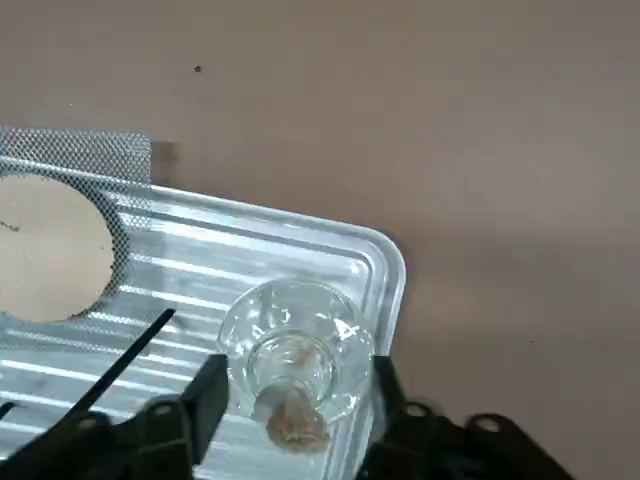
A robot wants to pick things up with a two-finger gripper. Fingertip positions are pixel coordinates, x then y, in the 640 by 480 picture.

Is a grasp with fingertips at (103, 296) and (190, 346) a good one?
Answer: No

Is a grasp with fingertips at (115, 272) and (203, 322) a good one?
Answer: No

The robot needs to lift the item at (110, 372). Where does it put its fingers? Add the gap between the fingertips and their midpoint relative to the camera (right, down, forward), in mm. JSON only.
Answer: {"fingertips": [[100, 343], [155, 367]], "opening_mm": 29, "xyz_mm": [-95, 54, 189]}

